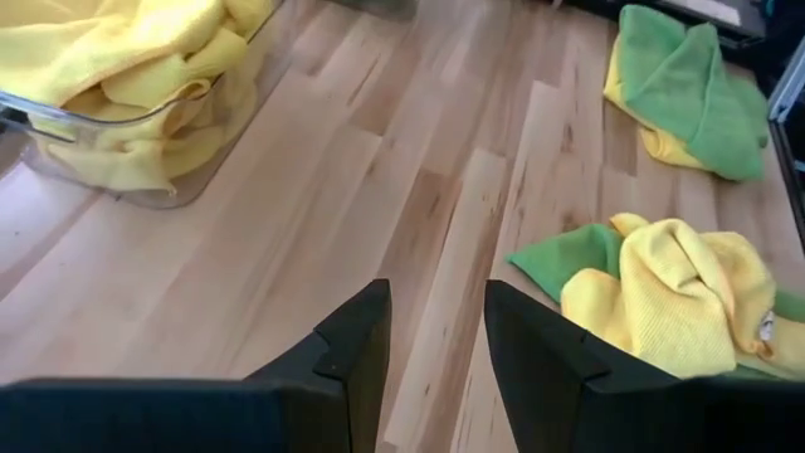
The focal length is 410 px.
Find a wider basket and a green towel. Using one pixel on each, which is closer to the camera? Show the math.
Wider basket: at (57, 131), depth ≈ 25.4 cm
Green towel: at (702, 105), depth ≈ 47.8 cm
Compare the depths: 25.4 < 47.8
Answer: wider basket
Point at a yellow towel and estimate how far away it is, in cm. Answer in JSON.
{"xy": [683, 310], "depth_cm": 28.7}
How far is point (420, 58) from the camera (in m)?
0.474
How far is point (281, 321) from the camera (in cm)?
29.4
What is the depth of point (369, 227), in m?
0.347
